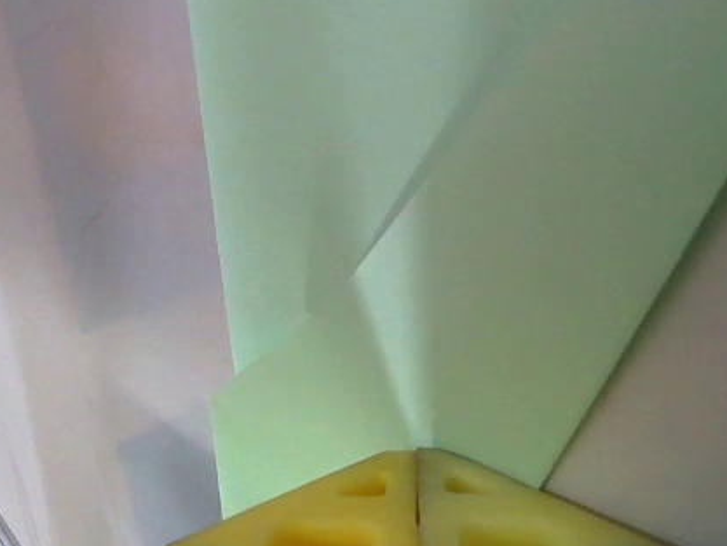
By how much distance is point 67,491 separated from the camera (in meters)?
0.306

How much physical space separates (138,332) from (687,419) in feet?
0.458

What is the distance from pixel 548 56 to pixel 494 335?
0.031m

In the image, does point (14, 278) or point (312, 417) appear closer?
point (312, 417)

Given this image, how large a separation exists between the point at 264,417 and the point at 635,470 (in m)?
0.074

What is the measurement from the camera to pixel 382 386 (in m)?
0.095

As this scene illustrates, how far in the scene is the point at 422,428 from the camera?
0.298ft

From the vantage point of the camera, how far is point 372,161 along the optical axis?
3.28 inches

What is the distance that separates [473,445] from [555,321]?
0.023 m

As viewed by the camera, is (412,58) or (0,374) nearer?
(412,58)

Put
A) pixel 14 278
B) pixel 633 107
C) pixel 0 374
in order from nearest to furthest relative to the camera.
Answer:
pixel 633 107 < pixel 14 278 < pixel 0 374

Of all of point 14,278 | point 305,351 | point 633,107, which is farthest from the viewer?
point 14,278

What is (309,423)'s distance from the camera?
114mm

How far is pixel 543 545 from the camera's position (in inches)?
2.83

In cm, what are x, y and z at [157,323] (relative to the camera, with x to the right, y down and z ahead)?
(-4.6, 1.1, 16.0)

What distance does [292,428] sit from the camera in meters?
0.119

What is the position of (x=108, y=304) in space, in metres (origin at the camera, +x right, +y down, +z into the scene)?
(-0.066, 0.008, 0.184)

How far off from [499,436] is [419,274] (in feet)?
0.070

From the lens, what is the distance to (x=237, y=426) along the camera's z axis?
136mm

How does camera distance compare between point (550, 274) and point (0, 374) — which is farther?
point (0, 374)

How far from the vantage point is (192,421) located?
16.2 centimetres

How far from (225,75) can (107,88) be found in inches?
1.97

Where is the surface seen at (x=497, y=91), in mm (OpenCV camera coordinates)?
(13, -18, 66)
